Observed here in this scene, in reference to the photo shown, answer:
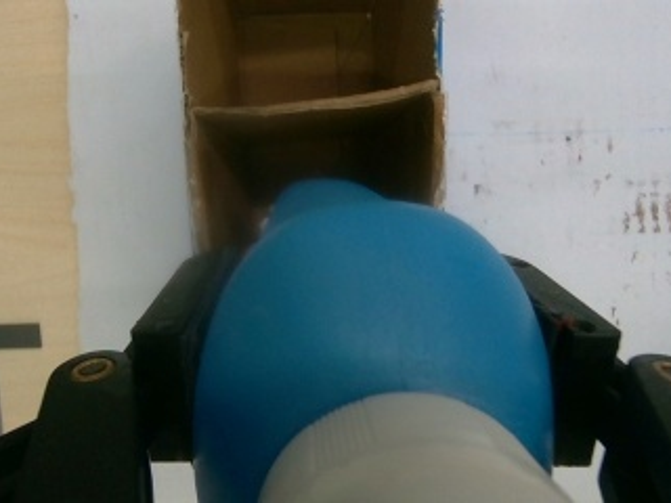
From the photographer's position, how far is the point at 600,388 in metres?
0.08

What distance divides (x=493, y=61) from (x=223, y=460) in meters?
0.35

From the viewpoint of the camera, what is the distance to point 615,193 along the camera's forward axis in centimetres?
35.9

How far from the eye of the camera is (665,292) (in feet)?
1.21

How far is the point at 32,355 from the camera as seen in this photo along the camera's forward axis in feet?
1.19

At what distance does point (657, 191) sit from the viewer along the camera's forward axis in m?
0.36

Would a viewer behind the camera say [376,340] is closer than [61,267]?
Yes

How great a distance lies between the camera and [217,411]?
6.9 cm

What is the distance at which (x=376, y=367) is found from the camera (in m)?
0.06

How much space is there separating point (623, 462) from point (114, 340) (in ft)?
1.19

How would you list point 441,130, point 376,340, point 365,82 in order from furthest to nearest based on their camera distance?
1. point 365,82
2. point 441,130
3. point 376,340

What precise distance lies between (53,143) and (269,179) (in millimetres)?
176

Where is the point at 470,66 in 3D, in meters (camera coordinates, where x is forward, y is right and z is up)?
(0.344, 0.100, 0.138)

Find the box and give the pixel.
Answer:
(315,116)

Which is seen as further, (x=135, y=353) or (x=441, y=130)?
(x=441, y=130)

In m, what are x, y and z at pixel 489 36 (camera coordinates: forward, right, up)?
(0.342, 0.113, 0.159)

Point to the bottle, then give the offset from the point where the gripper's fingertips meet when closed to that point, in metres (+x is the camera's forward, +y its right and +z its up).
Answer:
(368, 315), offset (-0.046, 0.002, -0.002)

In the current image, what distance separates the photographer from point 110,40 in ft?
1.08

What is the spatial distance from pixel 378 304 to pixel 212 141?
0.16 meters

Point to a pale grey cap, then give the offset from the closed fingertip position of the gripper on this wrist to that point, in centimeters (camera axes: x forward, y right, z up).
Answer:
(409,449), offset (-6.4, 0.5, -1.4)
